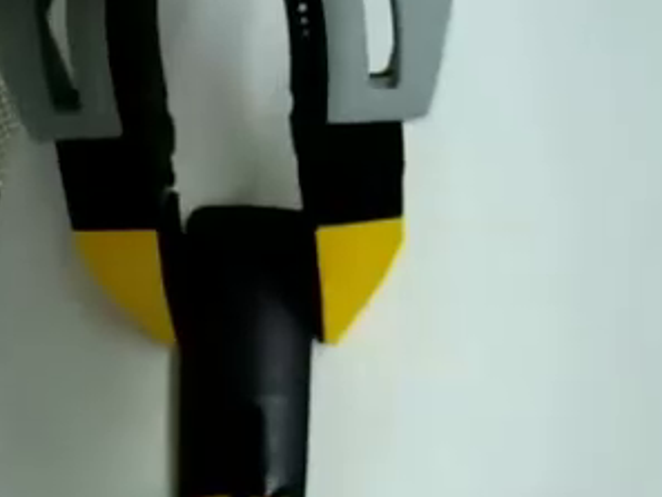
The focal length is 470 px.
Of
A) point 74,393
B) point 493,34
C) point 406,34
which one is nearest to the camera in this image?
point 406,34

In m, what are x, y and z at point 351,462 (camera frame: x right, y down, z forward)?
(0.009, 0.068, 0.141)

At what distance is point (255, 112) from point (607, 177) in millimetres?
145

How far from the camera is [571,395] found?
15.5 cm

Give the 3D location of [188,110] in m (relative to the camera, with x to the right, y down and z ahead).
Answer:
(-0.048, -0.049, 0.155)

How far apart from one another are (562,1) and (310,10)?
0.178 meters

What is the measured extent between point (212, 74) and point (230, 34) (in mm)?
20

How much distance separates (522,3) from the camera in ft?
0.607

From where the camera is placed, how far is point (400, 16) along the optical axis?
0.084 metres

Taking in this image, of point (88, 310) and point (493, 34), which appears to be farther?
point (493, 34)

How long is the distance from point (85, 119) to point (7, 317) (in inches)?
3.58

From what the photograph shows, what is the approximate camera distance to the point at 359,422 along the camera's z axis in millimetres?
143

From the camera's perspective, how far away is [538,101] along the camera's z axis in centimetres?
17.5

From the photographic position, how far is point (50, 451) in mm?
126

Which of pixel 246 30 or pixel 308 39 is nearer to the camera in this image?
pixel 308 39

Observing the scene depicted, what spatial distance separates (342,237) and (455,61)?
107 mm

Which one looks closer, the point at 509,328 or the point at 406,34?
the point at 406,34

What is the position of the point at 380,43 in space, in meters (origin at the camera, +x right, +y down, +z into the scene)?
(0.022, -0.078, 0.169)

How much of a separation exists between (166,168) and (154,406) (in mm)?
77

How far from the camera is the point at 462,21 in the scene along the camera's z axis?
17.8 centimetres

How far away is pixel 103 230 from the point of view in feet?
0.334

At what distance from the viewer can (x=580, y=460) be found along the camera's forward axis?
0.495ft

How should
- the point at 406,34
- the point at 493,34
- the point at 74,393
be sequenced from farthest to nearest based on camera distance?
the point at 493,34
the point at 74,393
the point at 406,34
